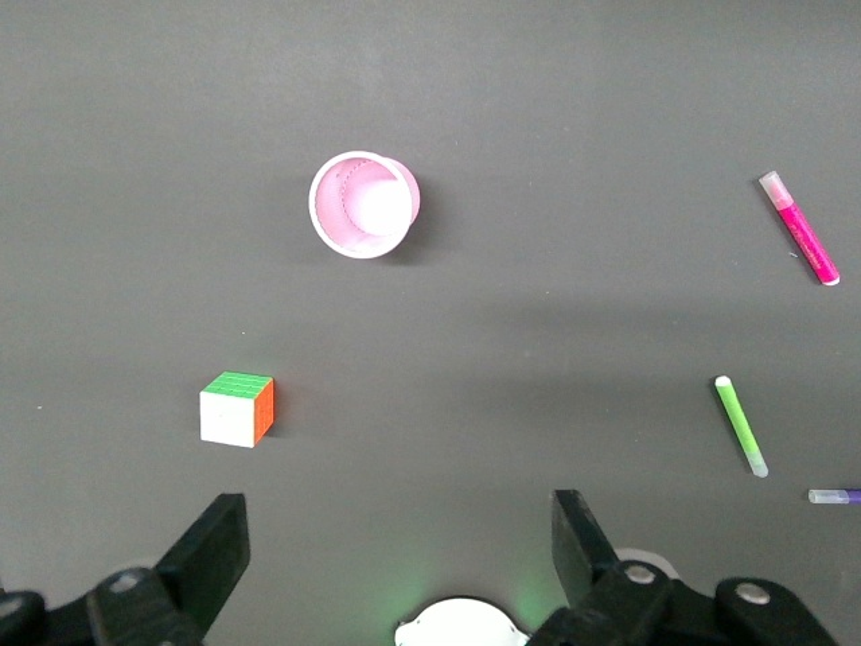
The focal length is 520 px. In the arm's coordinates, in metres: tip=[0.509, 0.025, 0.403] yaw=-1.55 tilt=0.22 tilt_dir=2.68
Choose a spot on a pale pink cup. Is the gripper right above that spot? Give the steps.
Pale pink cup: at (363, 198)
Where the gripper would land: (462, 281)
Error right in the image ≈ -0.099 m
Error up in the image ≈ 0.088 m
Image right, in the arm's axes = (cos(yaw), sin(yaw)) = (cos(-1.55), sin(-1.55)) = (0.021, -1.000)
Image up, in the arm's axes = (-sin(yaw), cos(yaw)) = (1.000, 0.021)
Move = error right · image right + error up · image up = -0.099 · (0.021, -1.000) + 0.088 · (1.000, 0.021) = (0.086, 0.101) m
New position = tip + move = (0.509, 0.025) + (0.086, 0.101) = (0.595, 0.126) m
Length of the move = √(0.086² + 0.101²) = 0.133 m
Lined up (within 0.02 m)? 0.133 ≥ 0.02, so no
